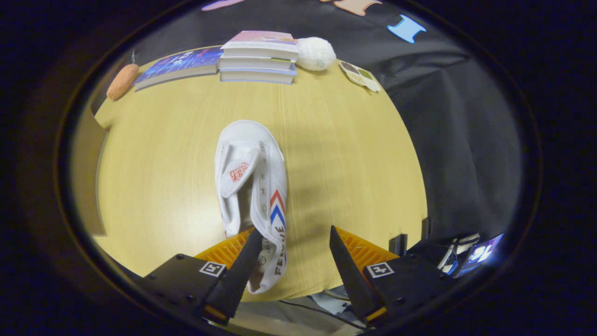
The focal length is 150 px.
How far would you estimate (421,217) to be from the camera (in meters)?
0.317

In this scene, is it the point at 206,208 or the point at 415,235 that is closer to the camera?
the point at 206,208

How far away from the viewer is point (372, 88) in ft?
1.354

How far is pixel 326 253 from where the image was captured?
0.681 feet

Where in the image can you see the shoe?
(252,186)

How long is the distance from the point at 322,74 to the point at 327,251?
0.507 m

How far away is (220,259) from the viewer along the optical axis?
0.079m

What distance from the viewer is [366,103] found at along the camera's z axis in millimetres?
387

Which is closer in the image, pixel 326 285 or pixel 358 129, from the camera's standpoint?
pixel 326 285

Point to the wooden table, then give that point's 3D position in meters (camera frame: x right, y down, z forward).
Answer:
(345, 158), at (0.083, -0.033, 0.281)

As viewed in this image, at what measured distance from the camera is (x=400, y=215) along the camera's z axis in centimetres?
28.7

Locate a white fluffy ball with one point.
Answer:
(316, 53)

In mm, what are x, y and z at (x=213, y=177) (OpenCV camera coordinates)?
(-125, 6, 193)

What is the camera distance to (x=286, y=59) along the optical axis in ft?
0.760

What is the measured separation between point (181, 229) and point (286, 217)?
0.158 meters

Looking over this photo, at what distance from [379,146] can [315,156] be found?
188 mm

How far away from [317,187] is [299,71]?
368 mm

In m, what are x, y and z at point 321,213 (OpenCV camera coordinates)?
(0.031, 0.070, 0.229)

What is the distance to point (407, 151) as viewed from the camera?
38.2 cm
